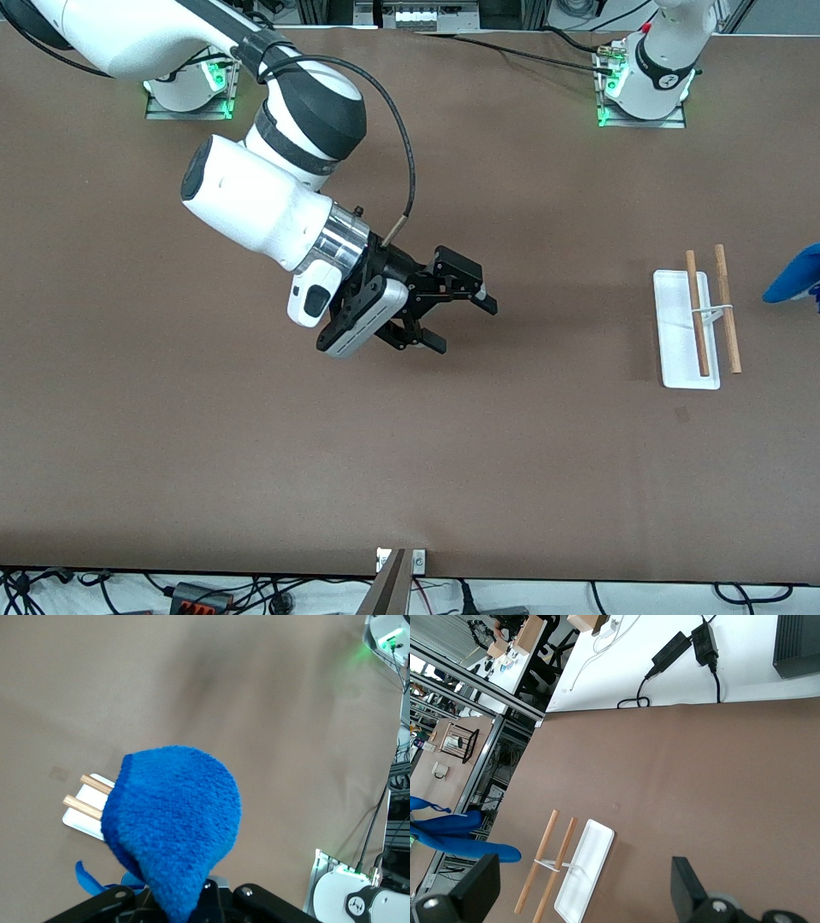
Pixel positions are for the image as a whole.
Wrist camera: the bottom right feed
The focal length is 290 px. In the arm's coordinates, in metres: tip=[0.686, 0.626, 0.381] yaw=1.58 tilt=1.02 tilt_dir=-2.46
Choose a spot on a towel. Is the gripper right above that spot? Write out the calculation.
Towel: at (435, 826)
Spot straight below the gripper: (803, 913)
Offset right in the picture ~ -0.397 m
Offset up in the picture ~ 0.137 m
Picture right, in the arm's axes = (cos(yaw), sin(yaw)) = (cos(1.58), sin(1.58)) = (-0.009, 1.000)
Picture up, in the arm's axes = (-sin(yaw), cos(yaw)) = (-1.000, -0.009)
Move = offset right * picture right + offset up * picture up = -0.397 * (-0.009, 1.000) + 0.137 * (-1.000, -0.009) = (-0.133, -0.398) m
New position = tip + move = (0.686, 0.626) + (-0.133, -0.398) = (0.553, 0.228) m
Distance to move = sqrt((-0.133)**2 + (-0.398)**2) = 0.420 m
Lined up (within 0.02 m)? 0.420 >= 0.02, so no
